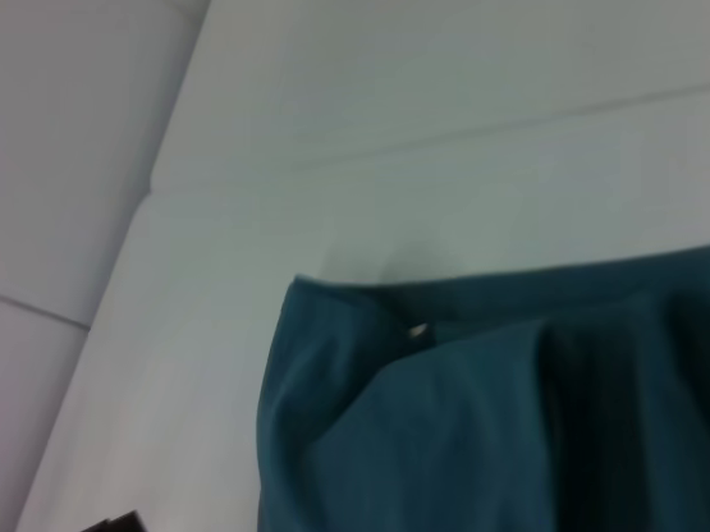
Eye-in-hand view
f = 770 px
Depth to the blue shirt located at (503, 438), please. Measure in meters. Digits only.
0.326

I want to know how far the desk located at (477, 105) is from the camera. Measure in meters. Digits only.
0.506

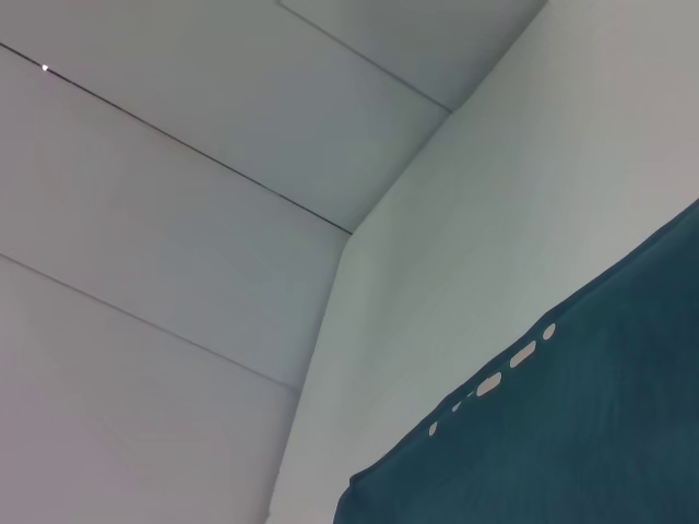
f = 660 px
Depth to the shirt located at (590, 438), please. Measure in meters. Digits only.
0.427

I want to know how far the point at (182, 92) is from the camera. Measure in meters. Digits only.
1.218

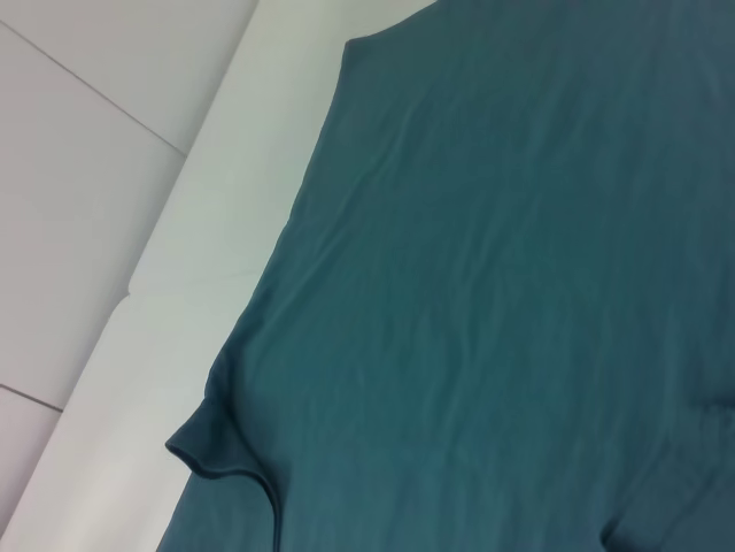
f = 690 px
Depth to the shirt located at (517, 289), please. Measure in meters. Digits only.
0.436

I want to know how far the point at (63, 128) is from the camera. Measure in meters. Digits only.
0.898

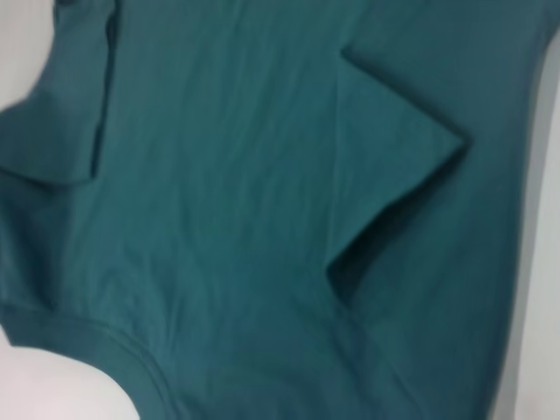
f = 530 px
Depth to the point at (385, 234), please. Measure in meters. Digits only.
0.258

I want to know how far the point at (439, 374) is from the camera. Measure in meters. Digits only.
0.227

